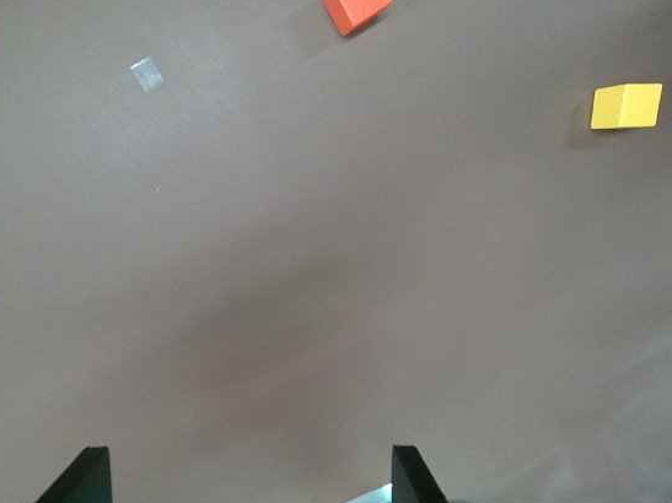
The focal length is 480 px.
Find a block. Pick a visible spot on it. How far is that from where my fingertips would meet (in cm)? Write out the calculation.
Where the fingertips would meet: at (252, 456), depth ~ 16.4 cm
Block: at (621, 106), depth ~ 56.5 cm
Forward = object depth - fingertip depth = 56.5 - 16.4 = 40.1 cm
Right of the fingertips ~ 41.5 cm
Down from the fingertips ~ -26.7 cm
Distance = sqrt(forward**2 + right**2 + down**2) = sqrt(40.1**2 + 41.5**2 + (-26.7)**2) = 63.6 cm
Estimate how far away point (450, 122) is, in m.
0.588
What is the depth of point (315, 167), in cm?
57.8
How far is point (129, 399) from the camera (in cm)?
61.7
